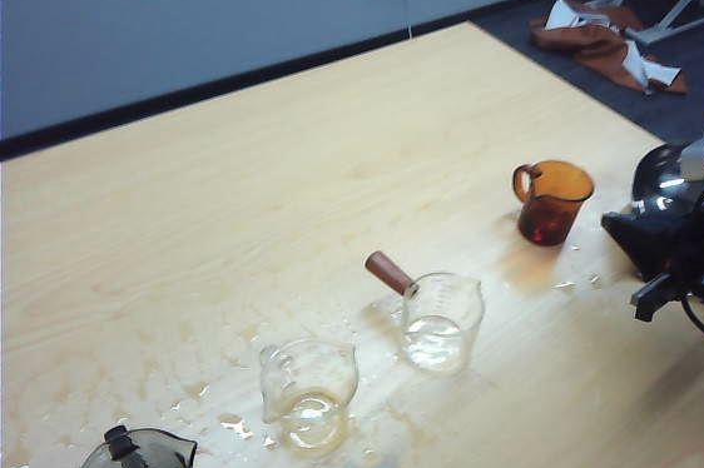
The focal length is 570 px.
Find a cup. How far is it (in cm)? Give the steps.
Pixel: (558, 187)
Edges: (553, 160), (553, 244)
Size in pixels = 244 - 160 = 84 px
Physical size ≈ 7.9 cm
Distance = focal length × physical size / size in pixels = 570 × 7.9 / 84 = 53.6 cm
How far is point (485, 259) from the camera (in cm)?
52.2
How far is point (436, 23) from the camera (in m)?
2.343
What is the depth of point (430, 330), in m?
0.462
